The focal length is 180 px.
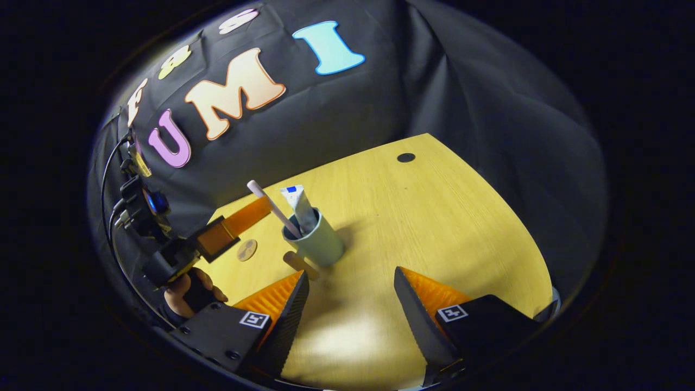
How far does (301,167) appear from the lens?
2.161 ft

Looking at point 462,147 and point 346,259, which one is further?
point 462,147

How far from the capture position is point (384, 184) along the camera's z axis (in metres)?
0.426

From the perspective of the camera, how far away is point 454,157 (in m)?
0.402

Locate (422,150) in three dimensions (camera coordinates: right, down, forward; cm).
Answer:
(22.8, -17.5, 48.7)

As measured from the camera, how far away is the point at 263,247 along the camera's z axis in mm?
406

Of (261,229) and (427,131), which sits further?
(427,131)

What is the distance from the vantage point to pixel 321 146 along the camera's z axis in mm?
605

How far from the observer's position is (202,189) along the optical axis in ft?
2.019

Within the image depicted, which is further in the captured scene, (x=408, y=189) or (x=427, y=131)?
(x=427, y=131)

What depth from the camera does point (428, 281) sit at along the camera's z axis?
0.361 ft

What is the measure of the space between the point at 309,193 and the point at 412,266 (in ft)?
1.279

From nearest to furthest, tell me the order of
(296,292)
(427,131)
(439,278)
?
(296,292) < (439,278) < (427,131)

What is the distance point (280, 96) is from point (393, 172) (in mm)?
463

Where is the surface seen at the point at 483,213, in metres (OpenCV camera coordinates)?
(0.245, 0.028, 0.246)

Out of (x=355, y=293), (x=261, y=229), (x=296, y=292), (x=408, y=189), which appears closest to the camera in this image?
(x=296, y=292)

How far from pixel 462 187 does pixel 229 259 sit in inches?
25.77

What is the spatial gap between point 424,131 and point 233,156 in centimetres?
77.3

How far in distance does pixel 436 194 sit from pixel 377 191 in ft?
0.467

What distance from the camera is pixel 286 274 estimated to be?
0.315 meters

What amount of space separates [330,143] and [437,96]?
18.19 inches

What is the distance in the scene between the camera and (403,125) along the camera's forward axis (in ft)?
1.873

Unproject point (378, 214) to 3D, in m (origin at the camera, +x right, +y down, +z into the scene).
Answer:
(0.062, 0.035, 0.354)
